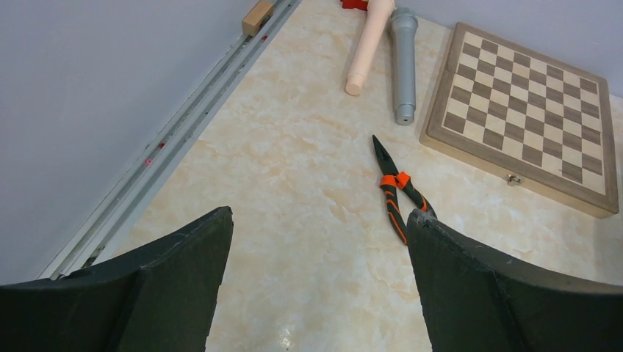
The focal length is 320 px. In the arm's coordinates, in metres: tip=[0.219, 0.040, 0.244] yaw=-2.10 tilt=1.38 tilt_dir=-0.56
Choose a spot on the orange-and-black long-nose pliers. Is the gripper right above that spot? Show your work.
Orange-and-black long-nose pliers: at (394, 179)
Where the gripper would land: (286, 294)
Error right in the image ~ 0.137 m
Error up in the image ~ 0.146 m
Image right, in the arm's axes = (cos(yaw), sin(yaw)) = (cos(-2.10), sin(-2.10)) = (-0.505, -0.863)
Image up, in the arm's axes = (-sin(yaw), cos(yaw)) = (0.863, -0.505)
Move = error right * image right + error up * image up = 0.137 * (-0.505, -0.863) + 0.146 * (0.863, -0.505) = (0.057, -0.192) m
Goal = tip + move = (0.219, 0.040) + (0.057, -0.192) = (0.276, -0.152) m
Distance to move = sqrt(0.057**2 + (-0.192)**2) = 0.200 m
Lined up (within 0.02 m)? 0.200 >= 0.02, so no
